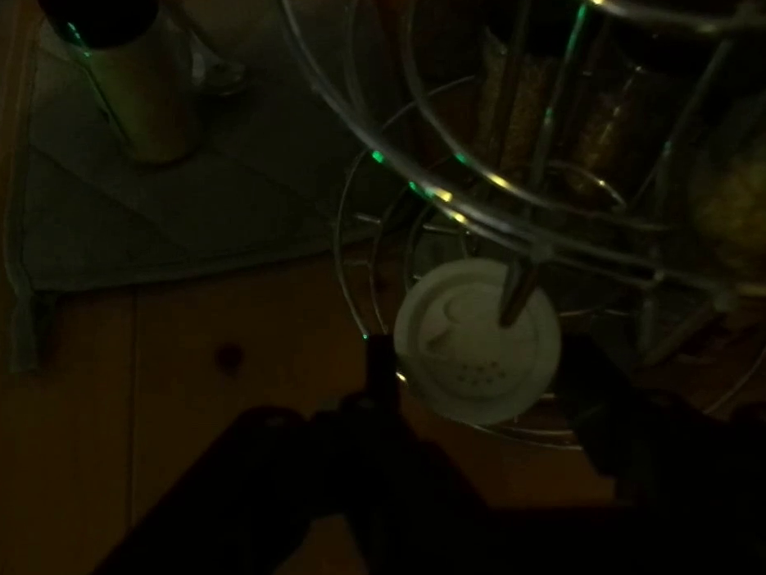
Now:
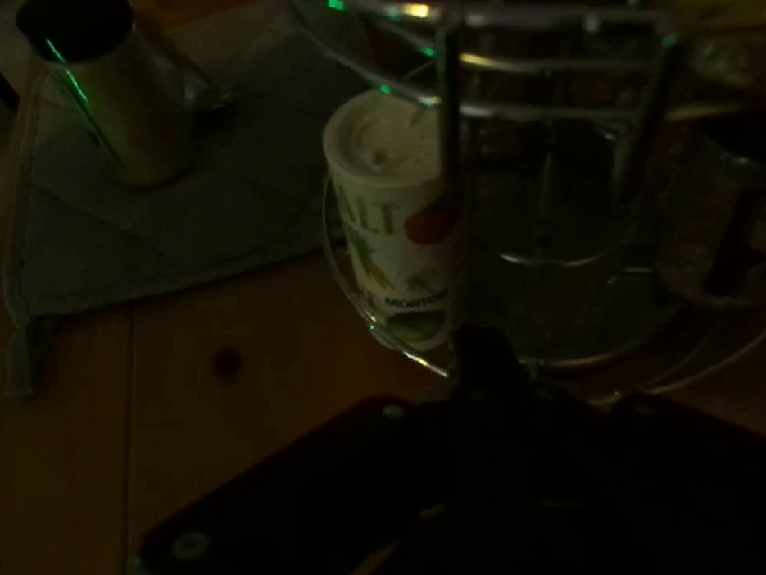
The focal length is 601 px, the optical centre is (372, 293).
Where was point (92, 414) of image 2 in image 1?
[97, 396]
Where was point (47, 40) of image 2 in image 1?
[69, 23]
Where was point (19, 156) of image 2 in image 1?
[15, 110]
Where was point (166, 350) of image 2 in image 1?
[170, 339]
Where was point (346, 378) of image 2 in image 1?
[342, 386]
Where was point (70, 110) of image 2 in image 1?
[70, 64]
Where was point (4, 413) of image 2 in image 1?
[7, 386]
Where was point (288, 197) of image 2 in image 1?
[295, 195]
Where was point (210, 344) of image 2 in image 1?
[213, 338]
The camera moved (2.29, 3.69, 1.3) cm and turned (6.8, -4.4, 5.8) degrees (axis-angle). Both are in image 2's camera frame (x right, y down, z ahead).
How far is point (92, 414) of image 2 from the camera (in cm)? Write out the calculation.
Match in image 1: (97, 396)
Lens distortion: small
Corrected for the turn = (97, 396) rotated by (-6.8, 4.4, -5.8) degrees = (159, 492)
Shift in y = 492 - 414 = 78 px
Pixels from centre = 492 - 293 = 199 px
Depth = (focal length * move down - pixels from centre * move ahead) / shift = (601 * 3.69 - 199 * 1.3) / 78 = (2217.69 - 258.7) / 78 = 1958.99 / 78 = 25.1 cm
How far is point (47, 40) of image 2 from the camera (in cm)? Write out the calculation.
Match in image 1: (69, 23)
Lens distortion: small
Corrected for the turn = (69, 23) rotated by (-6.8, 4.4, -5.8) degrees = (116, 139)
Shift in y = 139 - 40 = 99 px
Pixels from centre = 139 - 293 = -154 px
Depth = (focal length * move down - pixels from centre * move ahead) / shift = (601 * 3.69 - (-154) * 1.3) / 99 = (2217.69 - (-200.2)) / 99 = 2417.89 / 99 = 24.4 cm
